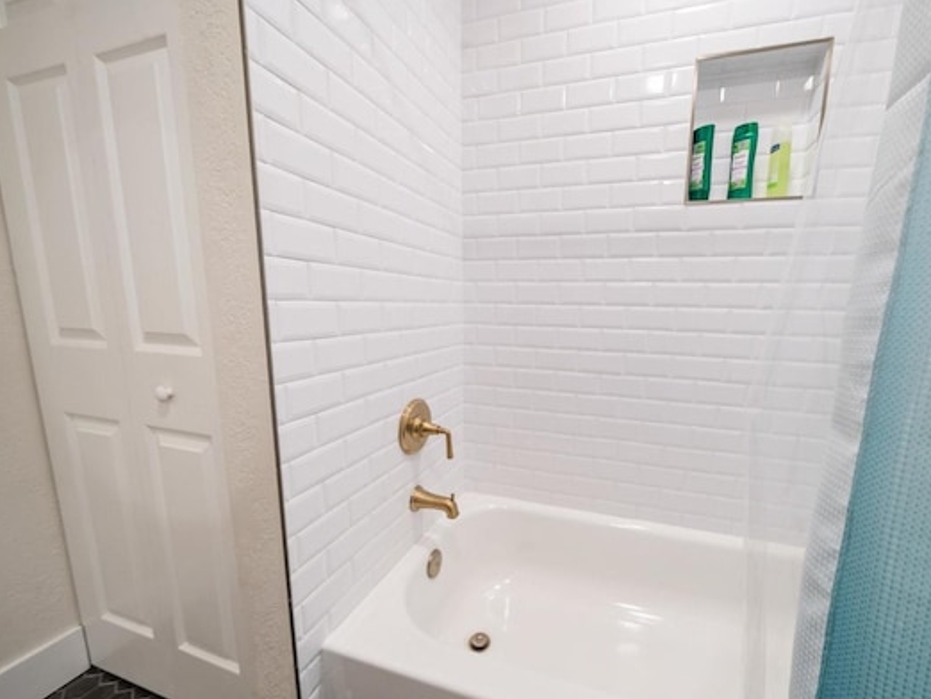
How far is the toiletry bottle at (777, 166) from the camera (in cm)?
111.5
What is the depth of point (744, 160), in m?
1.135
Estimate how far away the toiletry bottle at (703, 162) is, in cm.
117.4
